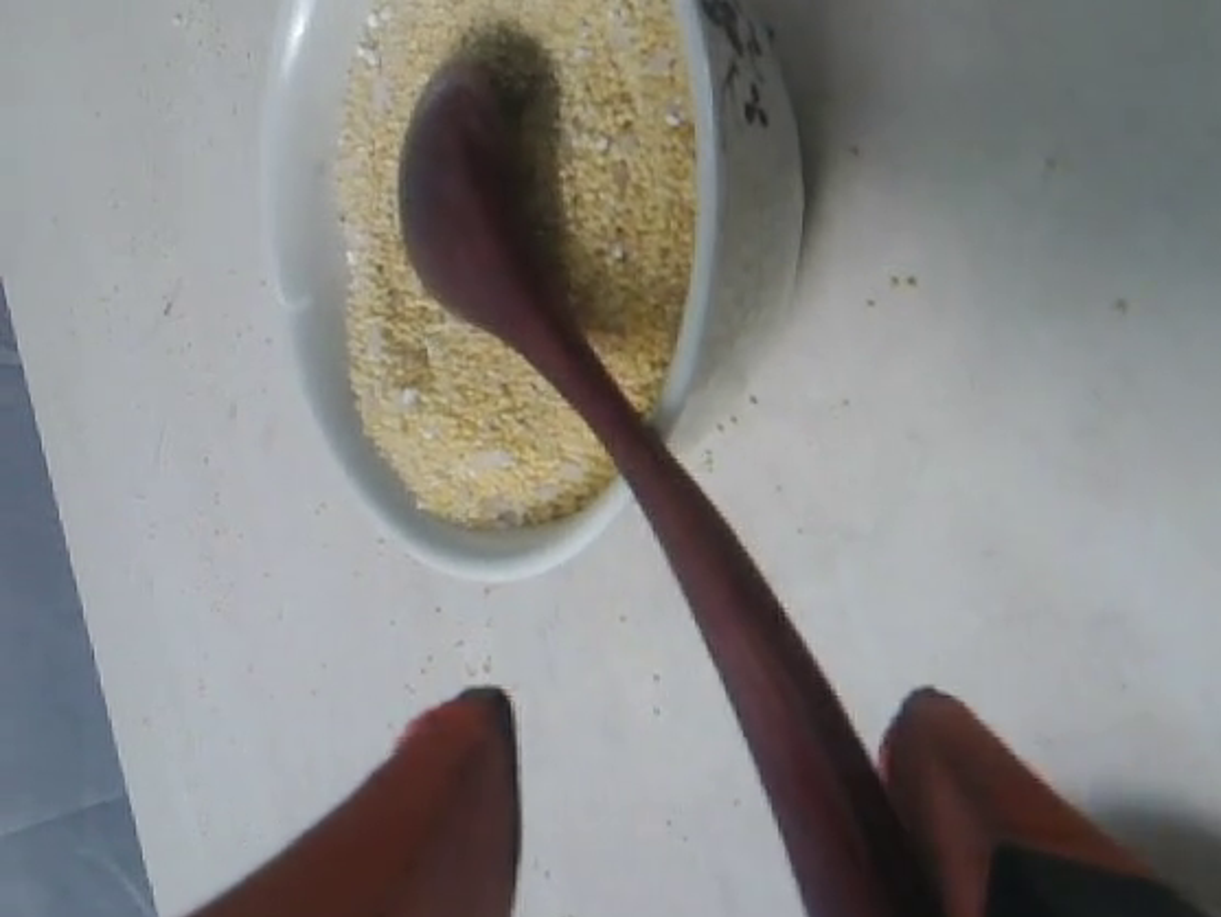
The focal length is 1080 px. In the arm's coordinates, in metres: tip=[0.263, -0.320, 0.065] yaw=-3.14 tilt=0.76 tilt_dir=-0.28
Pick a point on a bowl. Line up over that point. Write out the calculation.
Bowl: at (735, 220)
Spot straight below the gripper: (1023, 619)
Error right in the image ≈ -0.021 m
Error up in the image ≈ 0.061 m
Image right, in the arm's axes = (cos(yaw), sin(yaw)) = (cos(-3.14), sin(-3.14)) = (-1.000, -0.002)
Image up, in the arm's axes = (-sin(yaw), cos(yaw)) = (0.002, -1.000)
Move = error right × image right + error up × image up = -0.021 × (-1.000, -0.002) + 0.061 × (0.002, -1.000) = (0.021, -0.061) m
Goal = tip + move = (0.263, -0.320) + (0.021, -0.061) = (0.284, -0.381) m
Length of the move = √(0.021² + (-0.061)²) = 0.065 m
Lined up before the move (within 0.02 m)? 0.065 ≥ 0.02, so no
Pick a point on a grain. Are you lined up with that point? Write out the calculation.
Grain: at (441, 395)
Spot straight below the gripper: (1023, 619)
Error right in the image ≈ -0.091 m
Error up in the image ≈ 0.033 m
Image right, in the arm's axes = (cos(yaw), sin(yaw)) = (cos(-3.14), sin(-3.14)) = (-1.000, -0.002)
Image up, in the arm's axes = (-sin(yaw), cos(yaw)) = (0.002, -1.000)
Move = error right × image right + error up × image up = -0.091 × (-1.000, -0.002) + 0.033 × (0.002, -1.000) = (0.091, -0.033) m
Goal = tip + move = (0.263, -0.320) + (0.091, -0.033) = (0.354, -0.353) m
Length of the move = √(0.091² + (-0.033)²) = 0.097 m
Lined up (within 0.02 m)? 0.097 ≥ 0.02, so no
